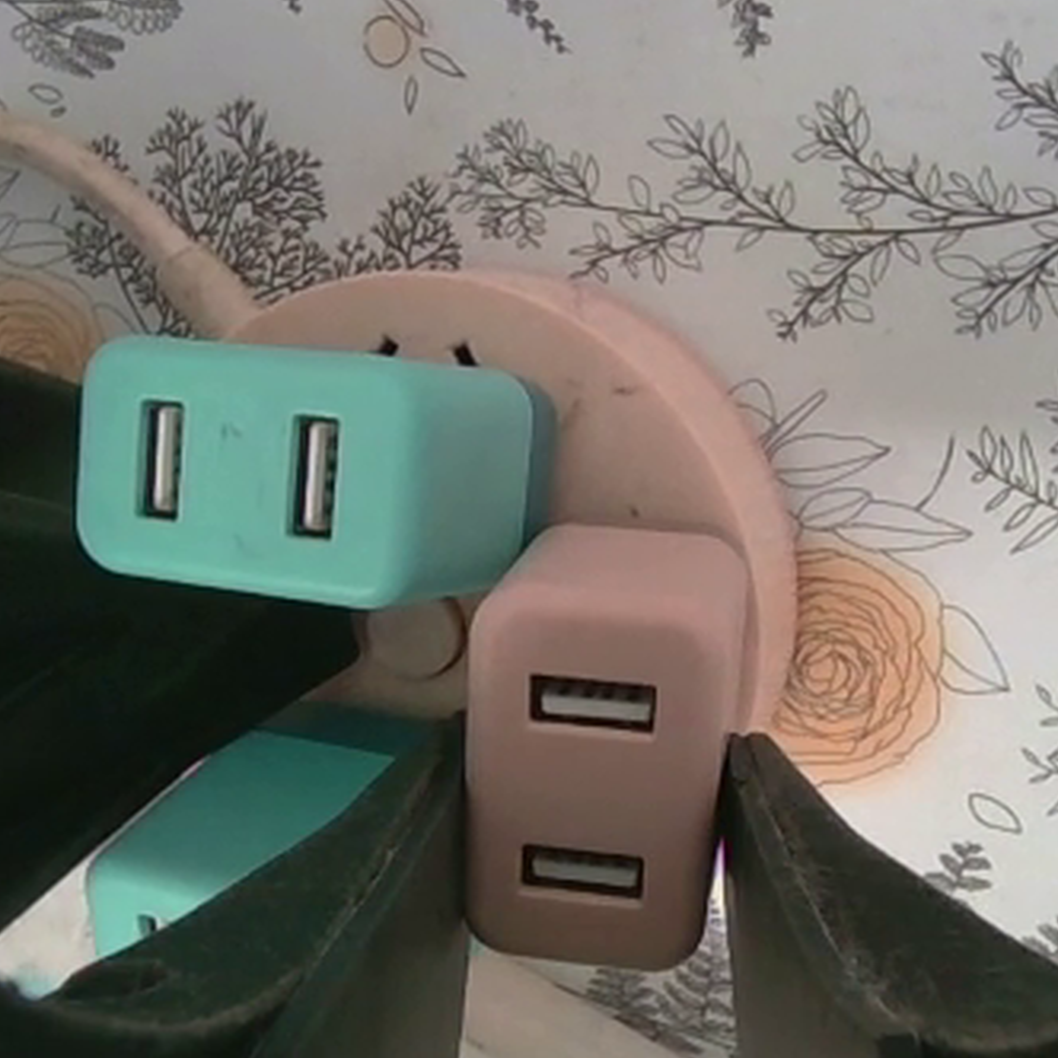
(1) Jaw opening for the teal plug at (291, 473)?
Solution: Roughly 2.5 cm.
(2) What's the span of the teal plug at (291, 473) along its longest direction?
Solution: It comes to about 5.3 cm.
